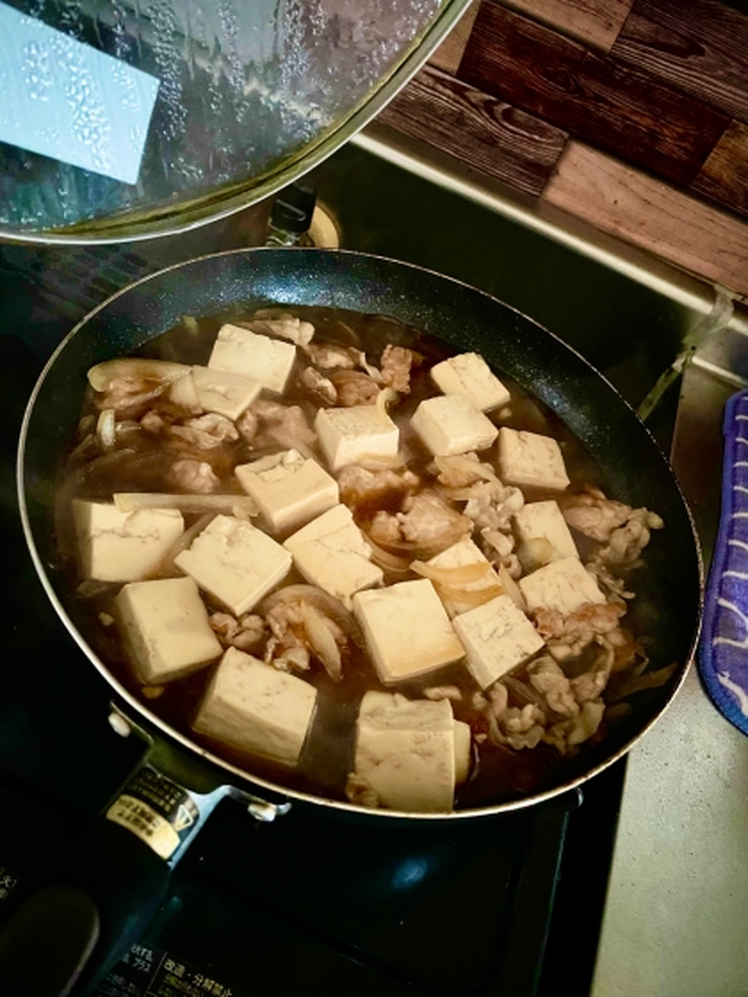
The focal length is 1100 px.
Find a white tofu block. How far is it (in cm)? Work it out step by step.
Position in the image: (406, 752)
Edges: (380, 693), (433, 810)
Apparent size = sqrt((433 - 380)^2 + (810 - 693)^2) = 128 px
Actual size ≈ 4.1 cm
Distance = focal length * actual size / apparent size = 1100 * 4.1 / 128 = 35.2 cm
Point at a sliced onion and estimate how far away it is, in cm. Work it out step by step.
Position in the image: (186, 502)
Edges: (114, 499), (259, 510)
Apparent size = sqrt((259 - 114)^2 + (510 - 499)^2) = 145 px
Actual size ≈ 5.3 cm
Distance = focal length * actual size / apparent size = 1100 * 5.3 / 145 = 40.2 cm
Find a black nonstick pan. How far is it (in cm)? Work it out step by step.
Position in the image: (451, 324)
Edges: (24, 426), (697, 549)
Apparent size = sqrt((697 - 24)^2 + (549 - 426)^2) = 684 px
Actual size ≈ 27.6 cm
Distance = focal length * actual size / apparent size = 1100 * 27.6 / 684 = 44.4 cm
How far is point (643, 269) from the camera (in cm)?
46.0
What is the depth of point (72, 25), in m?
0.295
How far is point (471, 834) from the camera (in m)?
0.366
